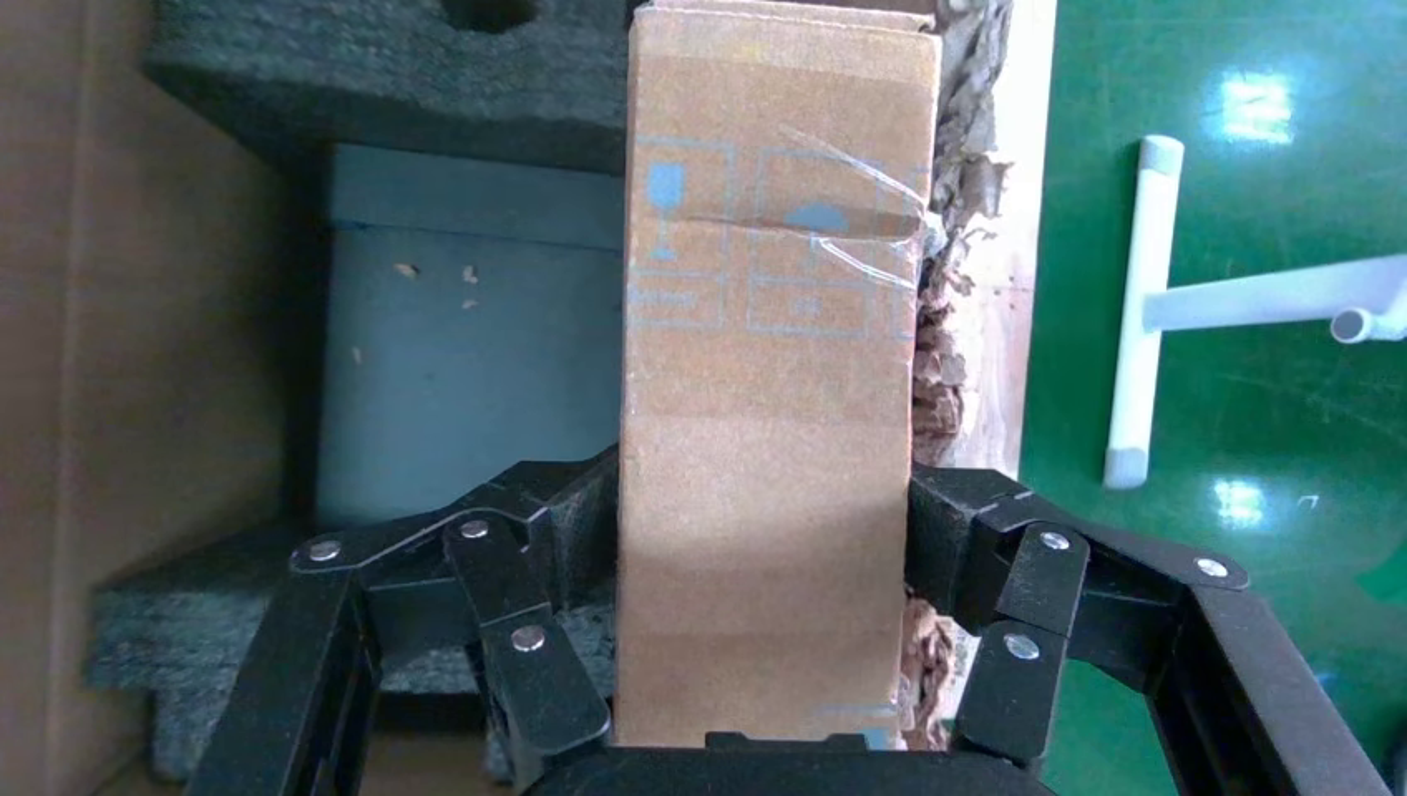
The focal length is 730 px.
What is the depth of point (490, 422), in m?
0.403
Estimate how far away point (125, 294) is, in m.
0.295
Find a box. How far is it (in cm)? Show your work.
Position in the image: (765, 415)
Edges: (622, 371), (909, 379)
Apparent size = √((909 − 622)² + (379 − 371)²) = 287 px
True size ≈ 5.0 cm
Distance = focal length × true size / apparent size = 730 × 5.0 / 287 = 12.7 cm
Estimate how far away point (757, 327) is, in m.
0.124
